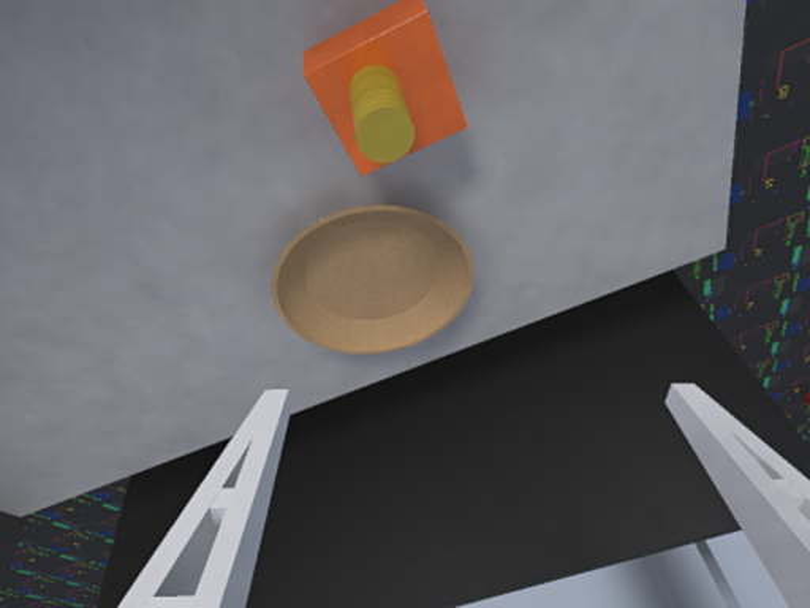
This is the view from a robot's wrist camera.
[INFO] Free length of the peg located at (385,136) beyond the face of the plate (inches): 2.4
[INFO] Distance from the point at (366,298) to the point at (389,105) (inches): 10.2
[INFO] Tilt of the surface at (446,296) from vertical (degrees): 51
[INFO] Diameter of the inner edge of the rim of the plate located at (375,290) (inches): 7.1
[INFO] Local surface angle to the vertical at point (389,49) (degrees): 90
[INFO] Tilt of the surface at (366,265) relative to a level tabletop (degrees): 0
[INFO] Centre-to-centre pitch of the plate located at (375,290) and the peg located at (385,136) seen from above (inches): 7.6
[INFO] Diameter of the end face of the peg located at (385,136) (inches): 1.3
